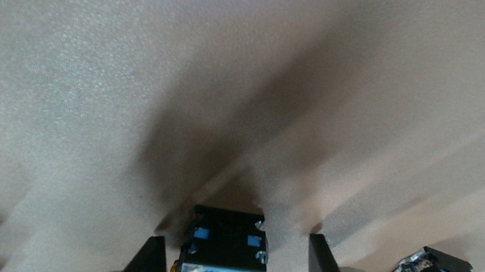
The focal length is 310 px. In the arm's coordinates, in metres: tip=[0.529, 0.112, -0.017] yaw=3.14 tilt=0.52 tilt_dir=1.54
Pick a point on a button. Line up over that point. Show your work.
Button: at (219, 270)
Going straight down, the gripper lands at: (238, 247)
Gap right in the image: about -0.003 m
Gap up in the image: about 0.034 m, ignoring height (the point only appears below the landing spot because of the viewpoint)
Image right, in the arm's axes = (cos(yaw), sin(yaw)) = (cos(3.14), sin(3.14)) = (-1.000, 0.002)
Image up, in the arm's axes = (-sin(yaw), cos(yaw)) = (-0.002, -1.000)
Move = gap right * image right + gap up * image up = -0.003 * (-1.000, 0.002) + 0.034 * (-0.002, -1.000) = (0.003, -0.034) m
Goal = tip + move = (0.529, 0.112) + (0.003, -0.034) = (0.532, 0.078) m
Distance to move = sqrt(0.003^2 + (-0.034)^2) = 0.034 m
Lined up before moving (within 0.02 m)? 0.034 >= 0.02, so no
